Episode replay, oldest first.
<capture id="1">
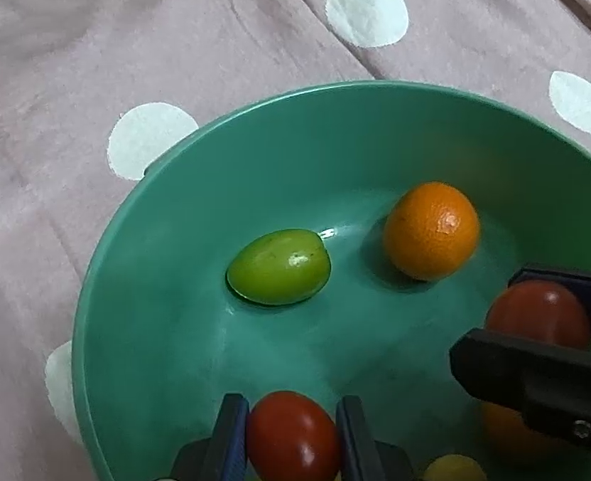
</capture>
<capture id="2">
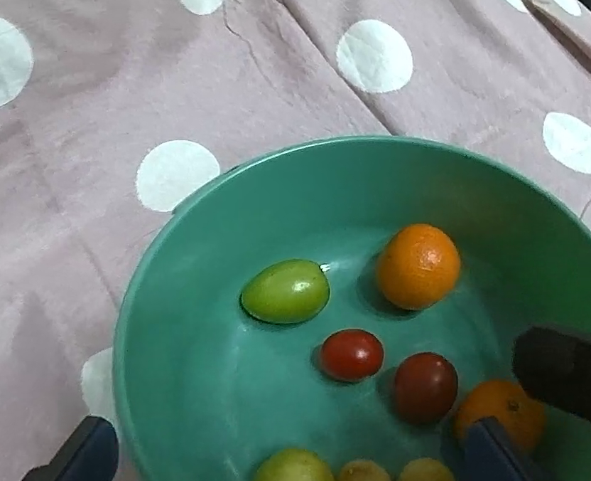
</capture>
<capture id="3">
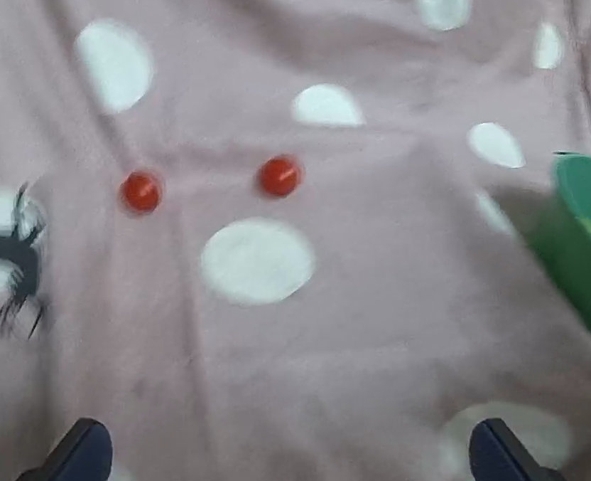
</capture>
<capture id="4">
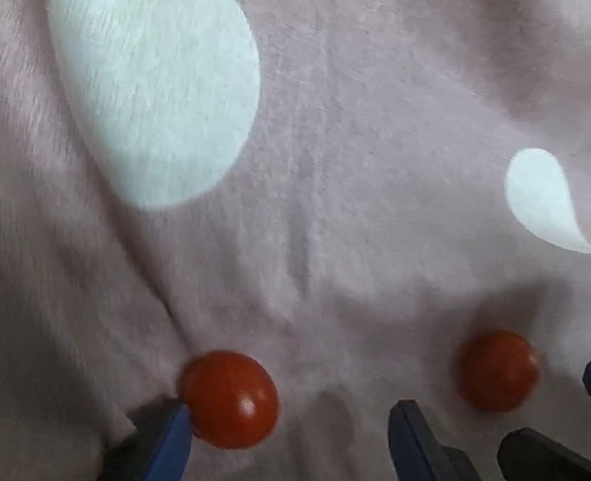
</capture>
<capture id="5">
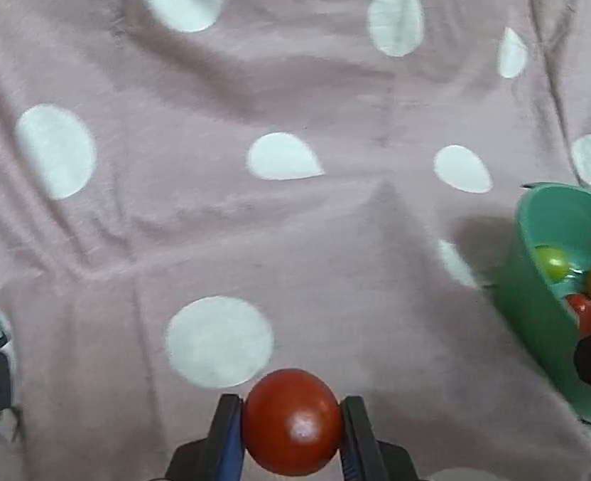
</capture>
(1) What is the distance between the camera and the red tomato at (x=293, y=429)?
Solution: 9.7 centimeters.
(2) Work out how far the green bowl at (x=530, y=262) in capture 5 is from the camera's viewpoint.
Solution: It's 23.6 centimeters away.
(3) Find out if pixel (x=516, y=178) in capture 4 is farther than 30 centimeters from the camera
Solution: nope
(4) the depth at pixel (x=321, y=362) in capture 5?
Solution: Pixel (x=321, y=362) in capture 5 sits about 26.2 centimeters away.
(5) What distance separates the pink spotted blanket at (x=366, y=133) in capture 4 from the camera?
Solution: 14.0 centimeters.
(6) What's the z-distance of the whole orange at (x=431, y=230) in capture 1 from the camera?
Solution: Approximately 17.8 centimeters.
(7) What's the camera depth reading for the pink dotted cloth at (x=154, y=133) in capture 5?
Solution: It's about 32.6 centimeters away.
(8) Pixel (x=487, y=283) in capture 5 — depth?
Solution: Maybe 32.2 centimeters.
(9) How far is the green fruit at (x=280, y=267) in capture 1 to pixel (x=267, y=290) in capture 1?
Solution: Straight line: 1.1 centimeters.
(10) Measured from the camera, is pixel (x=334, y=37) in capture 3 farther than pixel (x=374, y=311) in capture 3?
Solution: yep
